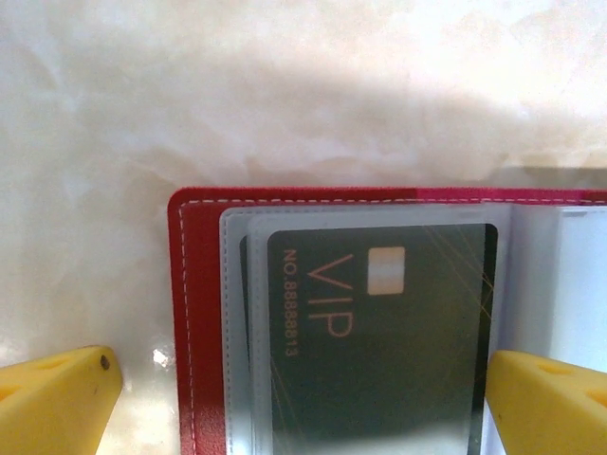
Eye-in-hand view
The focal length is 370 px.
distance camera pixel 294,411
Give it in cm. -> about 8.4 cm
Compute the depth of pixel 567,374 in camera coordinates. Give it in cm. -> about 7.6 cm
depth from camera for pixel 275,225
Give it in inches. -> about 3.0 in
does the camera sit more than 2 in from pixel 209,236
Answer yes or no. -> yes
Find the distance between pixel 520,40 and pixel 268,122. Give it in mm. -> about 64 mm
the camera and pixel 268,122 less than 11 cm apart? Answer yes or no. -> yes
